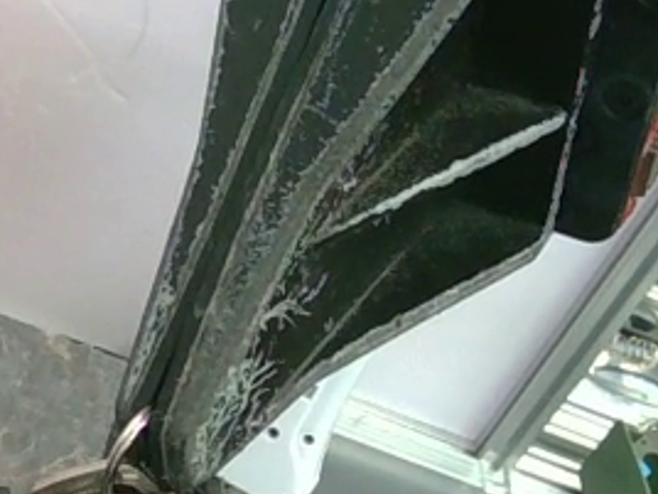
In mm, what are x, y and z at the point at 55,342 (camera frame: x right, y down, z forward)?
(-221, 76, 832)

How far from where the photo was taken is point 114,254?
33.90 inches

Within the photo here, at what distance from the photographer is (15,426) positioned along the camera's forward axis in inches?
28.77

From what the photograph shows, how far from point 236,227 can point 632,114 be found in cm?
6.8

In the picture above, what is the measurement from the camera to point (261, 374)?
145 millimetres

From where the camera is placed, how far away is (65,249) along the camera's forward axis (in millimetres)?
859

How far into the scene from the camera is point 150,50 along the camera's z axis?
0.785 metres

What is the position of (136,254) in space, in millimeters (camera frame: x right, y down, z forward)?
(-159, 6, 861)

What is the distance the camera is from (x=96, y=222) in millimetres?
849

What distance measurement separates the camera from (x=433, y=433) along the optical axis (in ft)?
3.082

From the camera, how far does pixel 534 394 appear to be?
0.910 metres

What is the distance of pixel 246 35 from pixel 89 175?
710 millimetres

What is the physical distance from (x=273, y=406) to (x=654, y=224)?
728 mm

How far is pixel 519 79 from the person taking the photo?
170 millimetres

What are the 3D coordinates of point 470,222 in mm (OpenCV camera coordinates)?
(22, -3, 182)

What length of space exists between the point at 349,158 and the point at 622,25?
0.049 meters

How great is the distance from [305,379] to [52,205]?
0.720m
